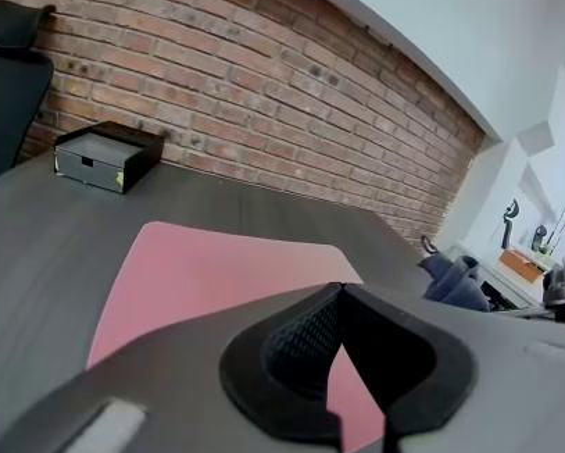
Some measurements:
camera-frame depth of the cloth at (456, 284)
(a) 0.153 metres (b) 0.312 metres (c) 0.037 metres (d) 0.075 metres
a
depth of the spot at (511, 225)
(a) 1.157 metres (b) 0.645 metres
a
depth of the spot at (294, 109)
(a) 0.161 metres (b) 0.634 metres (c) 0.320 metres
b
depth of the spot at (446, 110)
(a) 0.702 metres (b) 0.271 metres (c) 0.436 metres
a
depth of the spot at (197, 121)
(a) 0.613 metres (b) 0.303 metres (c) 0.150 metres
a
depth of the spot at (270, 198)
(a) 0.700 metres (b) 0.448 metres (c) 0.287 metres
a
